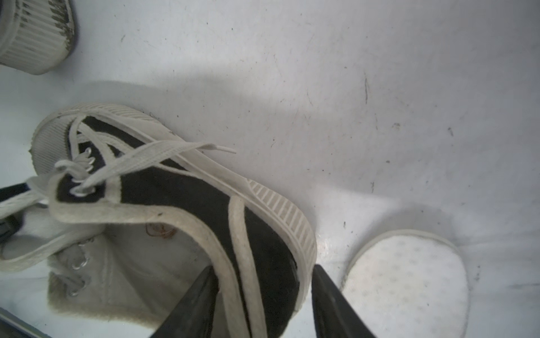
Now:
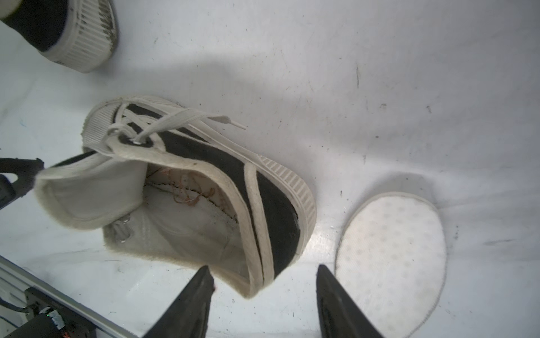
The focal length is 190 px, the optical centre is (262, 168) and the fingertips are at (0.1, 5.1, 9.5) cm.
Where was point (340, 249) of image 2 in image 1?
[343, 291]
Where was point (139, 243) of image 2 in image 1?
[96, 294]
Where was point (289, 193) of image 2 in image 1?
[285, 234]
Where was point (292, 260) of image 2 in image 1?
[289, 320]
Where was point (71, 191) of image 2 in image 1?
out of view
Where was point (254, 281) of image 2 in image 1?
out of view
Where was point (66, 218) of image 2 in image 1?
out of view
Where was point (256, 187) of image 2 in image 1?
[244, 236]
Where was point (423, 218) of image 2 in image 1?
[442, 260]
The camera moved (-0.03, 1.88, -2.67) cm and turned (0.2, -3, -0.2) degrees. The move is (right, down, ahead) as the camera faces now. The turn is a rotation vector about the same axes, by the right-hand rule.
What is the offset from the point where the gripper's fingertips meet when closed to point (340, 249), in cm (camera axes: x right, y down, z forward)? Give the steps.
Same point in image 1: (343, 291)
Lens distortion: small
With the camera's turn undone = (343, 291) rotated by (-0.2, 3, 0.2) degrees = (355, 295)
Disparity in y = 295 − 249 = 46 px
Pixels from centre = 295 − 168 = 127 px
Depth = (focal length × move down − pixels from centre × move ahead) ÷ disparity = (190 × 1.88 − 127 × (-2.67)) ÷ 46 = (357.2 − (-339.09)) ÷ 46 = 696.29 ÷ 46 = 15.1 cm
Right of the camera ≈ 6.2 cm
Down from the camera ≈ 6.1 cm
Offset = (right, down, depth) − fingertips = (6.2, 6.1, 15.1) − (0.1, 5.1, 9.5) = (6.1, 1.0, 5.6) cm
Between the fingers? no
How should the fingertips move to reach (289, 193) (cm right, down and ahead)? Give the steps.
Same point in image 1: (285, 234)
Lens distortion: small
With the camera's turn undone = (285, 234) rotated by (-0.2, 3, 0.2) degrees = (295, 235)
Disparity in y = 235 − 193 = 42 px
Pixels from centre = 235 − 168 = 67 px
Depth = (focal length × move down − pixels from centre × move ahead) ÷ disparity = (190 × 1.88 − 67 × (-2.67)) ÷ 42 = (357.2 − (-178.89)) ÷ 42 = 536.09 ÷ 42 = 12.8 cm
Right of the camera ≈ 1.8 cm
Down from the camera ≈ 1.5 cm
Offset = (right, down, depth) − fingertips = (1.8, 1.5, 12.8) − (0.1, 5.1, 9.5) = (1.7, -3.6, 3.3) cm
Between the fingers? no
